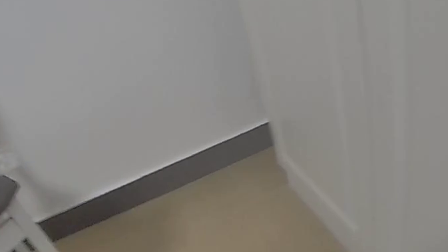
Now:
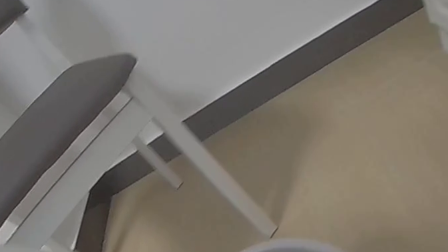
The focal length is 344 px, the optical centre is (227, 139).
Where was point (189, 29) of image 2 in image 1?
[72, 135]
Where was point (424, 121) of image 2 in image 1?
[260, 248]
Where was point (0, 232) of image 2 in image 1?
out of view
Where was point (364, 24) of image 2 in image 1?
[227, 151]
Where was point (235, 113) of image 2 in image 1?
[103, 214]
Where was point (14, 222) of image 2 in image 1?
out of view
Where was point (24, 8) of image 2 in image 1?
out of view
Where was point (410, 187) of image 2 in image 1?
out of view
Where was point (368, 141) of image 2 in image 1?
out of view
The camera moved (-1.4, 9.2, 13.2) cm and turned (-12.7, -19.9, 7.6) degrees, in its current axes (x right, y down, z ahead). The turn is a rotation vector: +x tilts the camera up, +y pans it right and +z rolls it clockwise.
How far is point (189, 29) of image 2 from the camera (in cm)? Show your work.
Match in image 1: (72, 135)
Lens distortion: too large to triangulate
Estimated depth ≈ 84.9 cm
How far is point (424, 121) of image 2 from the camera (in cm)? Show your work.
Match in image 1: (260, 248)
Lens distortion: too large to triangulate
Estimated depth ≈ 63.1 cm
